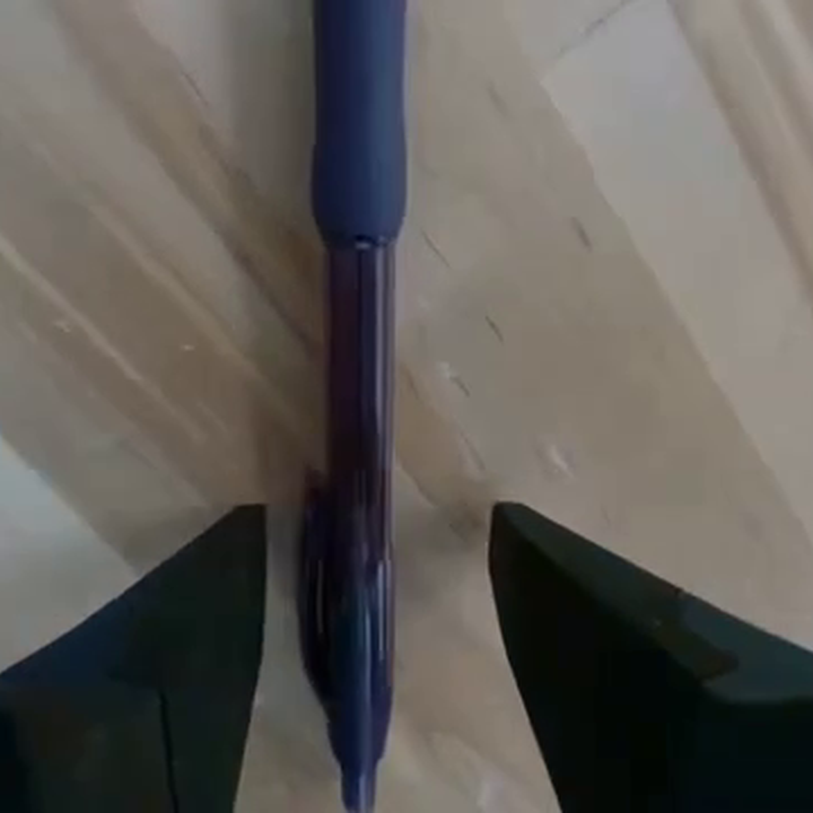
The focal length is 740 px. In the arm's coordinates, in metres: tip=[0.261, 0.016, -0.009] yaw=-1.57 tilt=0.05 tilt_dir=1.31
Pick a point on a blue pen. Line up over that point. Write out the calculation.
Blue pen: at (346, 583)
Where the gripper would land: (390, 533)
Offset right in the picture ~ -0.006 m
Offset up in the picture ~ -0.007 m
Picture right, in the arm's axes = (cos(yaw), sin(yaw)) = (cos(-1.57), sin(-1.57)) = (0.001, -1.000)
Picture up, in the arm's axes = (-sin(yaw), cos(yaw)) = (1.000, 0.001)
Move = offset right * picture right + offset up * picture up = -0.006 * (0.001, -1.000) + (-0.007) * (1.000, 0.001) = (-0.007, 0.006) m
New position = tip + move = (0.261, 0.016) + (-0.007, 0.006) = (0.254, 0.022) m
Length of the move = sqrt((-0.007)**2 + 0.006**2) = 0.009 m
Lined up already (within 0.02 m)? 0.009 < 0.02, so yes
